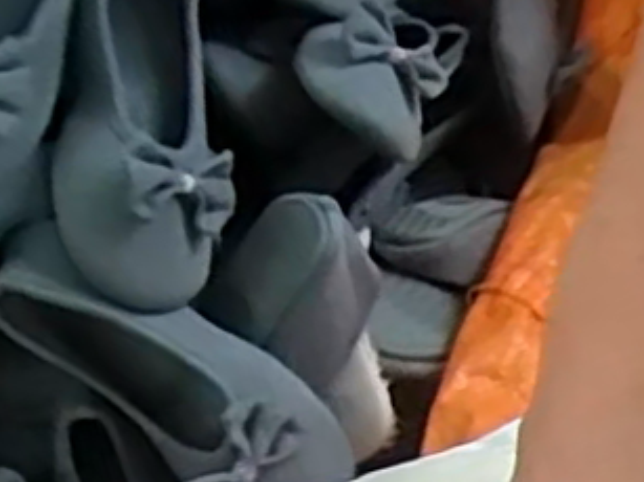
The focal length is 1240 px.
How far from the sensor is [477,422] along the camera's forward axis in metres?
0.700

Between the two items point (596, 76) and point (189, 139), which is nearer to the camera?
point (189, 139)

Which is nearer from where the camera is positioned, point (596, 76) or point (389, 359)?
point (389, 359)

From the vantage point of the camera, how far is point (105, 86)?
2.390 ft

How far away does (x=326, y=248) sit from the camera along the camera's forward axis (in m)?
0.721

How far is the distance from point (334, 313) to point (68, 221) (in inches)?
6.23

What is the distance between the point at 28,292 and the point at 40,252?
0.106 ft

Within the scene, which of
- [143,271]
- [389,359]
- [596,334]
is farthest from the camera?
[389,359]

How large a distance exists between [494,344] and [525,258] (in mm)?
80

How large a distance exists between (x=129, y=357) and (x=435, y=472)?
0.968ft

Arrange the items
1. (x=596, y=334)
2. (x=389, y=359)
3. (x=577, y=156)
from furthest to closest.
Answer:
(x=577, y=156) → (x=389, y=359) → (x=596, y=334)

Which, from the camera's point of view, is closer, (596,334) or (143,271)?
(596,334)

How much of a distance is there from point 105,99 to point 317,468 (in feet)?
0.795

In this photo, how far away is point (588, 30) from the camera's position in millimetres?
991

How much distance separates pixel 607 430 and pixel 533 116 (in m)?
0.710

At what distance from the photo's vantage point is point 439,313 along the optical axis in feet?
2.642

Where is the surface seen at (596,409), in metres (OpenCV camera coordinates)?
(0.060, 0.037, 0.266)

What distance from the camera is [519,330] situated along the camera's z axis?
0.757m

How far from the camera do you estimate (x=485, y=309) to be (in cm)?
76.7

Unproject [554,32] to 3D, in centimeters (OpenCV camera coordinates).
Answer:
(17.7, -15.8, 94.5)

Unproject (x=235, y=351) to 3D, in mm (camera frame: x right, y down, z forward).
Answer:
(-49, 63, 703)

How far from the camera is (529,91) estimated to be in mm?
941

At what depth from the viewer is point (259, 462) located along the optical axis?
26.00 inches
